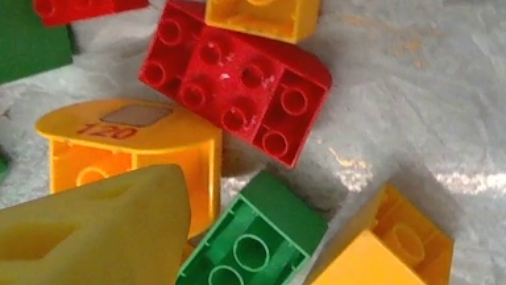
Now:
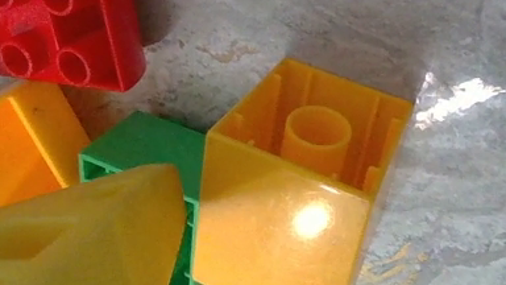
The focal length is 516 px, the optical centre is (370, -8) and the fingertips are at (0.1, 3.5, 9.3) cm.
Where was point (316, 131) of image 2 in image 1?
[406, 243]
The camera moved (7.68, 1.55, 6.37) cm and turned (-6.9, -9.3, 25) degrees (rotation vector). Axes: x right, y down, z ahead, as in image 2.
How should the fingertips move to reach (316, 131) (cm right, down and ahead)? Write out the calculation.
In image 1: (406, 243)
Lens distortion: small
Without the rotation = (406, 243) rotated by (6.9, 9.3, -25) degrees = (576, 124)
Disparity in x = 576 - 316 = 260 px
Pixels from centre = 576 - 370 = 206 px
Depth = (focal length · move right - pixels from centre · move ahead) / disparity = (516 · 7.68 - 206 · 6.37) / 260 = (3962.88 - 1312.22) / 260 = 2650.66 / 260 = 10.2 cm
Right of the camera = (x - centre x) · depth / focal length = (316 - 370) · 10.2 / 516 = -1.1 cm
Down from the camera = (y - centre y) · depth / focal length = (131 - (-8)) · 10.2 / 516 = 2.7 cm
Offset = (right, down, depth) - fingertips = (-1.1, 2.7, 10.2) - (0.1, 3.5, 9.3) = (-1.2, -0.8, 0.9) cm
Would closing now pinch that exact spot? maybe
